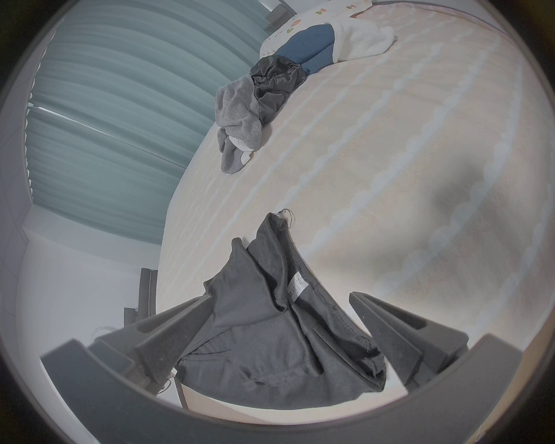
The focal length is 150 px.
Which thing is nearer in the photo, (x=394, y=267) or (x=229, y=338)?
(x=394, y=267)

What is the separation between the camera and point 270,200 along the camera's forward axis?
0.230m

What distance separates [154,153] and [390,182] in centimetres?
185.0

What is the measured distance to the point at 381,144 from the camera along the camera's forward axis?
131 millimetres

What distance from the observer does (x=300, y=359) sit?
0.378ft

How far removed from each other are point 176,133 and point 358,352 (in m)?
1.755

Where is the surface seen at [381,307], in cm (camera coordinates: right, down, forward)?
(5.4, 4.4, 6.2)

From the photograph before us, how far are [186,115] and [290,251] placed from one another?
5.179 ft

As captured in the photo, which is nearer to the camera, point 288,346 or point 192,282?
point 288,346

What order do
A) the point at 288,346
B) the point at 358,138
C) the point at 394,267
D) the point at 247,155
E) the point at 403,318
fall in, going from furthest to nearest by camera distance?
the point at 247,155
the point at 358,138
the point at 288,346
the point at 394,267
the point at 403,318

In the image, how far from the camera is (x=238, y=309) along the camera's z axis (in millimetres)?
194

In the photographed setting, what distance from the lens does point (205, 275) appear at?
1.065 ft

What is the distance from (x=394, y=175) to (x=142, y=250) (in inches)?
117.22

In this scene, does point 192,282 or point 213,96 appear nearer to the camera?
point 192,282

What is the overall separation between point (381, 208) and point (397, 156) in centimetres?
5.9

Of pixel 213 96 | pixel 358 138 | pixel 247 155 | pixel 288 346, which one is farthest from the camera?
pixel 213 96

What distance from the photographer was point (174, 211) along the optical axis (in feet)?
3.029

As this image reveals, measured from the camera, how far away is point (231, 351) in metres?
0.184

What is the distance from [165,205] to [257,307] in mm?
2125

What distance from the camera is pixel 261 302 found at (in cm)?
16.5

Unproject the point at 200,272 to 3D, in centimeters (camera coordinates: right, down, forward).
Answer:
(-19.7, 12.8, 34.7)

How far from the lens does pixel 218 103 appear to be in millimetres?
301

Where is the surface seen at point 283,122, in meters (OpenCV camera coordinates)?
(0.013, -0.202, 0.270)
